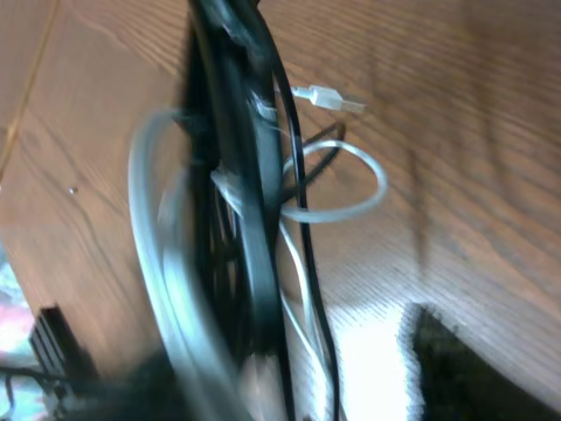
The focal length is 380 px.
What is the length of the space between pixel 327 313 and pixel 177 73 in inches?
12.86

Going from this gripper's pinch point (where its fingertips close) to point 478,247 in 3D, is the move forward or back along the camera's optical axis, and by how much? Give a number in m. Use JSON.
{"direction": "forward", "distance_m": 0.140}

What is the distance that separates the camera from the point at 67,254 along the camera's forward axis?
0.58m

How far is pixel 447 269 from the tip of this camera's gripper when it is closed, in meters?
0.18

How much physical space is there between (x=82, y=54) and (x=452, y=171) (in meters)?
0.60

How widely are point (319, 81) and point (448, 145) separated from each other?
0.12m

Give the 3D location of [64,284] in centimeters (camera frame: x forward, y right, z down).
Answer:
(57.2, -31.7, 10.9)

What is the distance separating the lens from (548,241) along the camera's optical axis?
212 millimetres

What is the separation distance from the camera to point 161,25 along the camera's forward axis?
47.7 cm

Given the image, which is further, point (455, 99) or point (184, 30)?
point (184, 30)

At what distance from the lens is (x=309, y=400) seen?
30.1cm

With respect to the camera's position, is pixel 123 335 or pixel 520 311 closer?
pixel 520 311

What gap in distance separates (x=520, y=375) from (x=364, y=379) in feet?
0.34

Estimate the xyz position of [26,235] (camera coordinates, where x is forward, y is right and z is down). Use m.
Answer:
(0.677, -0.441, 0.043)

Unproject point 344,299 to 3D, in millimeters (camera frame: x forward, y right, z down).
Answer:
(290, 49, 69)

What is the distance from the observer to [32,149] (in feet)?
2.29

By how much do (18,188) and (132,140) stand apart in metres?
0.38

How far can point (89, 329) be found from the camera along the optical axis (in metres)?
0.52

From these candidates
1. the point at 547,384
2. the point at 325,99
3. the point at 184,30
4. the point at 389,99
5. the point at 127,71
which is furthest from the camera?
the point at 127,71

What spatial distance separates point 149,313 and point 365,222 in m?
0.28

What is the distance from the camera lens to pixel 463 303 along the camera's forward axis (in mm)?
237

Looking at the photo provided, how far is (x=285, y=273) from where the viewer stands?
0.33 metres

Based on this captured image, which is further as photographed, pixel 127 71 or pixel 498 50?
pixel 127 71

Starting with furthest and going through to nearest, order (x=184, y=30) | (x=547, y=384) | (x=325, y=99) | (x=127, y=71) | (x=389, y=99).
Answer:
1. (x=127, y=71)
2. (x=184, y=30)
3. (x=325, y=99)
4. (x=389, y=99)
5. (x=547, y=384)

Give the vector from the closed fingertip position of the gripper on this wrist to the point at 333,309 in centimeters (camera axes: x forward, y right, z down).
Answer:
(20.0, 3.7, 4.3)

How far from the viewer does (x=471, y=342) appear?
0.23m

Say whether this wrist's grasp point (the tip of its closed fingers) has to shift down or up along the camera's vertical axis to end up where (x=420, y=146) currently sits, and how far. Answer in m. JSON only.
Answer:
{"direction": "up", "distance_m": 0.080}
